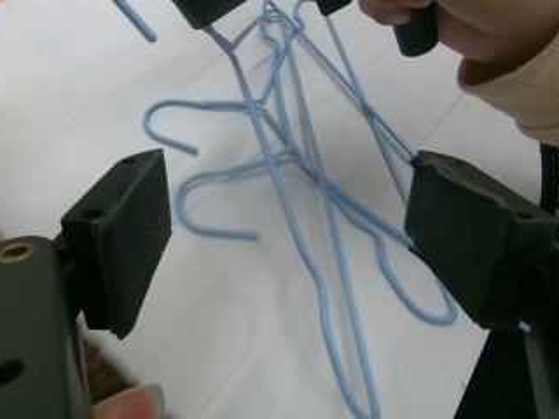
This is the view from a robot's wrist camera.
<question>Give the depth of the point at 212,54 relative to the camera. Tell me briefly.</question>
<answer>The camera is separated from the point at 212,54 by 360 mm.</answer>
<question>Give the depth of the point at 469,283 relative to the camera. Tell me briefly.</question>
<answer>The camera is separated from the point at 469,283 by 90 mm.</answer>
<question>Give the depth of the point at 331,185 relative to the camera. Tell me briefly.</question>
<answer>The camera is separated from the point at 331,185 by 288 mm.</answer>
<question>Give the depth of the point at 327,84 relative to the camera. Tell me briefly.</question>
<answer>The camera is separated from the point at 327,84 by 367 mm.</answer>
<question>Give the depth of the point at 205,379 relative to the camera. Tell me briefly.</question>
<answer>The camera is separated from the point at 205,379 by 199 mm.</answer>
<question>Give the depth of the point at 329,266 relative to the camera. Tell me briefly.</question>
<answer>The camera is separated from the point at 329,266 by 254 mm.</answer>
